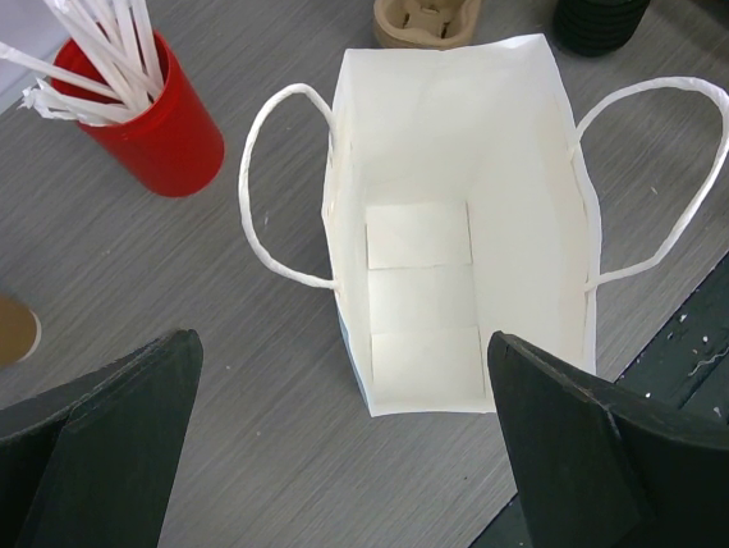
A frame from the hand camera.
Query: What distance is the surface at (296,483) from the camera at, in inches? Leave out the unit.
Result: 19.1
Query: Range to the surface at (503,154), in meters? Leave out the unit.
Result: 0.384
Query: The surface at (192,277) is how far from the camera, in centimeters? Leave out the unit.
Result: 53.3
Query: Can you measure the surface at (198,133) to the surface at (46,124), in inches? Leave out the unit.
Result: 9.1
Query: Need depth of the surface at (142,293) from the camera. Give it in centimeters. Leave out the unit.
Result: 53.0
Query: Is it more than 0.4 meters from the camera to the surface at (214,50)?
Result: Yes
